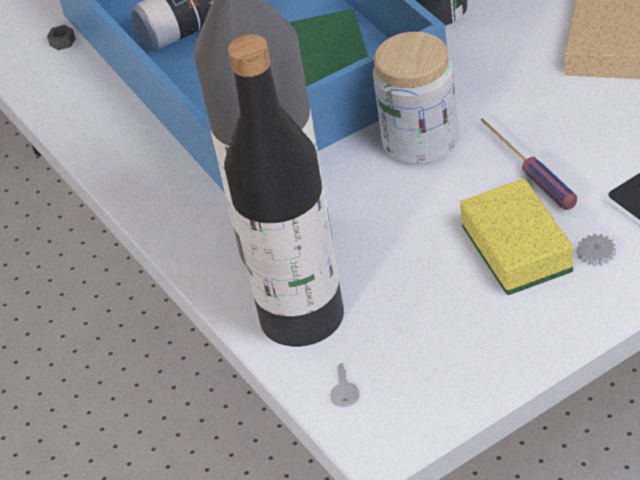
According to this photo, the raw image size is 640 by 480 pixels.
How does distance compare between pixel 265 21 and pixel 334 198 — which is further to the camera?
pixel 334 198

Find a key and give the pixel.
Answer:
[344,390]

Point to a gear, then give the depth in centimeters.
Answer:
[596, 250], 147.2 centimeters

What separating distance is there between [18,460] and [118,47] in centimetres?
75.6

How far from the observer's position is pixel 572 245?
144.7 centimetres

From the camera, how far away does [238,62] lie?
1.259m

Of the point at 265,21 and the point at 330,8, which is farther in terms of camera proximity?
the point at 330,8

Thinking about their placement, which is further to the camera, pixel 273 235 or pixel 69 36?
pixel 69 36

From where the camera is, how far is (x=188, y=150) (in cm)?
164.8

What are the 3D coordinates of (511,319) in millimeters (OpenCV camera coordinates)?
(166, 69, 1437)

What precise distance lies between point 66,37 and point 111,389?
668mm

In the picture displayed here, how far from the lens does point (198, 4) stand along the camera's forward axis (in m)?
1.752

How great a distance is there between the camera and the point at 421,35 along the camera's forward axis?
61.38 inches

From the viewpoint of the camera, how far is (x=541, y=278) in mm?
1459

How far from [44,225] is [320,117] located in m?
1.060

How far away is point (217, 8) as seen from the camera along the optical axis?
1340 millimetres

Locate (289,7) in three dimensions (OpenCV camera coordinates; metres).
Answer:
(-0.033, -0.252, 1.798)

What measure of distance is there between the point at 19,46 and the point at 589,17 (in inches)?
24.28

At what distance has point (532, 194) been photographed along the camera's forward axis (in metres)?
1.496
